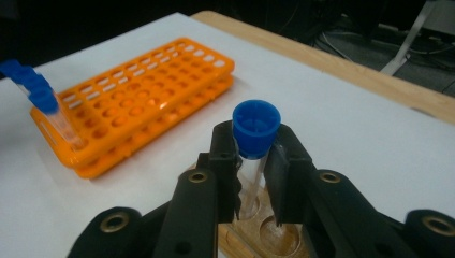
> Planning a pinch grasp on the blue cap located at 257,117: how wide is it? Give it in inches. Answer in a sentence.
To grasp the blue cap located at 257,117, the gripper must open about 0.5 inches.
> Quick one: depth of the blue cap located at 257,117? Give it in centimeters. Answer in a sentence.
Measured from the camera, the blue cap located at 257,117 is 7.2 centimeters away.
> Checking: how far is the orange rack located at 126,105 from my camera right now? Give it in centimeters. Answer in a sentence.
The orange rack located at 126,105 sits 28.7 centimeters from the camera.
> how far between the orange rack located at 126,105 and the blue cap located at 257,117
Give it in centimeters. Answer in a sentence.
The distance separating the orange rack located at 126,105 and the blue cap located at 257,117 is roughly 25.4 centimeters.
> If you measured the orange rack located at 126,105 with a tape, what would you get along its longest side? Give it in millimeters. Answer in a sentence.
Measured end to end, the orange rack located at 126,105 is approximately 239 millimeters.
